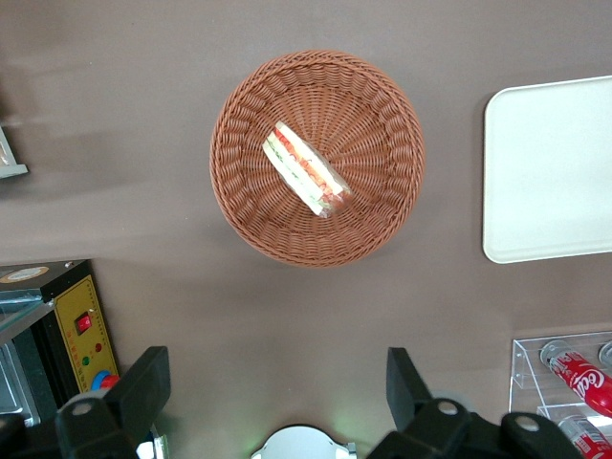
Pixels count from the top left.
Q1. Quick one: gripper-relative move to the basket near (382, 105), all three components?
A1. 11.6cm right, then 16.8cm up, then 37.3cm forward.

Q2. What's the camera depth reading for the sandwich near (304, 168)?
A2. 46.5cm.

Q3. Tell me the sideways offset of the sandwich near (304, 168) relative to the end effector.
A3. 0.9cm right.

